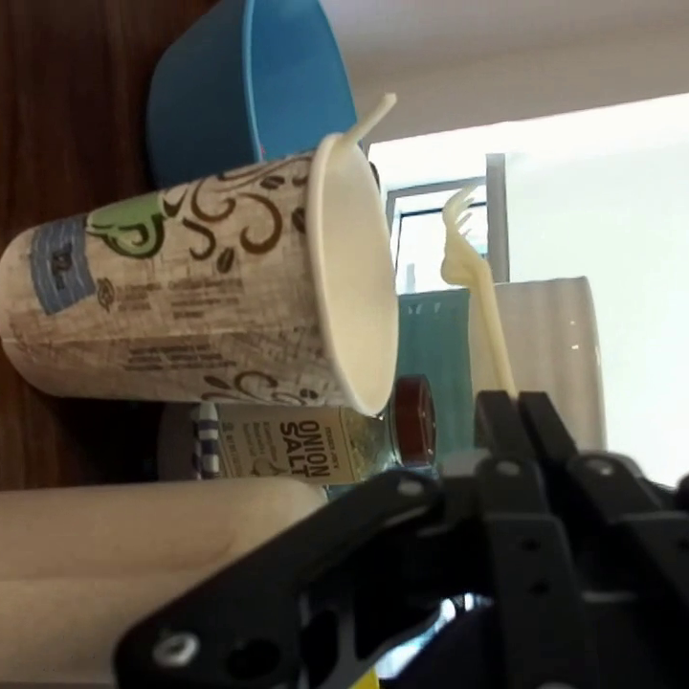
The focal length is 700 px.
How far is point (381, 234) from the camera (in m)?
0.26
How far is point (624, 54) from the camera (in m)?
1.58
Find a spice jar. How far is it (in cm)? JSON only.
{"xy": [328, 446], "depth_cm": 33.1}
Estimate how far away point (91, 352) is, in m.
0.21
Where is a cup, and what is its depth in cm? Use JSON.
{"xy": [200, 293], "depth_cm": 19.6}
